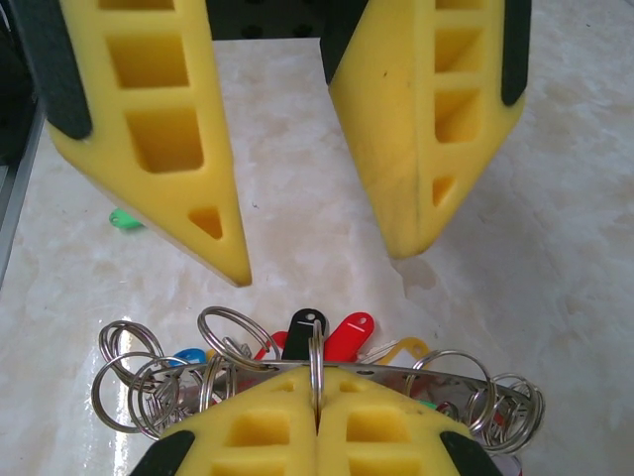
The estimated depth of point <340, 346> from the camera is 9.0 inches.
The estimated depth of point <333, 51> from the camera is 4.4 inches.
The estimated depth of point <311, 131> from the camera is 13.9 inches.
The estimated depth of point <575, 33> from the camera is 18.3 inches.
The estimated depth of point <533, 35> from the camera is 18.1 inches.
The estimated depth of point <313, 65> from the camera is 16.2 inches.
